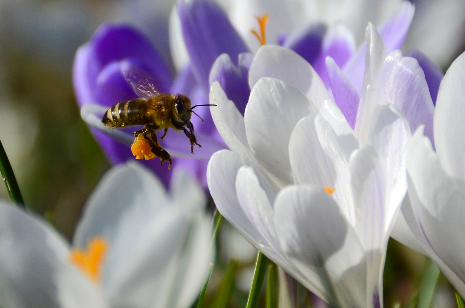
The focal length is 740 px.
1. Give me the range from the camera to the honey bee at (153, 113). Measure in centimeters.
10.3 cm
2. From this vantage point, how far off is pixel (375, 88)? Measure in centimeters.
6.4 cm
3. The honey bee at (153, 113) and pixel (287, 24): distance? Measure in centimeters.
3.2 cm
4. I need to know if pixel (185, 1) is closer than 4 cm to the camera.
No
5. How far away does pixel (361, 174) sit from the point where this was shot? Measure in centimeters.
5.7 cm
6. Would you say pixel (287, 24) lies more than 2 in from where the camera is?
Yes
